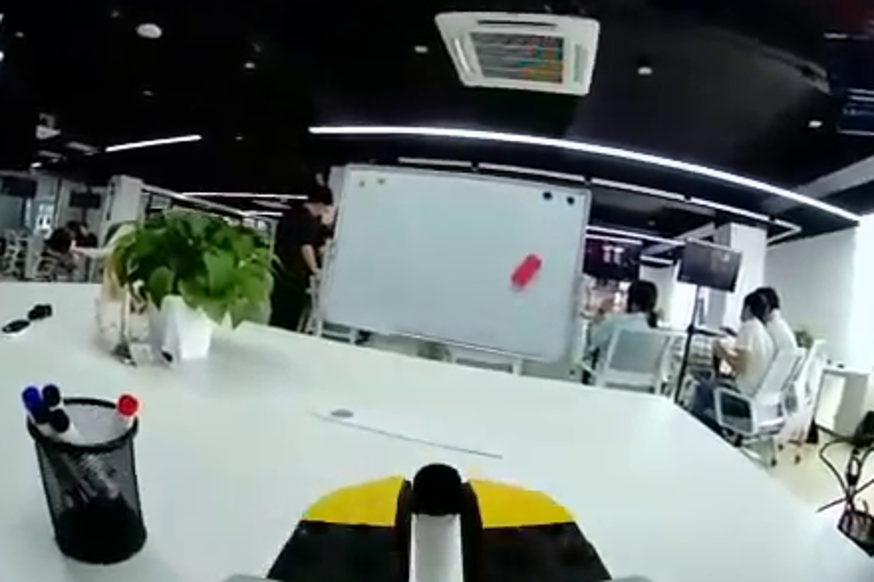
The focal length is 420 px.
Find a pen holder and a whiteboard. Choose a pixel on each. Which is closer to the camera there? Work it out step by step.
Pen holder: pixel (92, 477), depth ≈ 18.5 cm
Whiteboard: pixel (432, 245), depth ≈ 146.3 cm
Comparison: 18.5 < 146.3
Closer: pen holder
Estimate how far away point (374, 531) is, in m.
0.076
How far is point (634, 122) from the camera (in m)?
3.232
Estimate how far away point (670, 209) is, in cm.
525.8
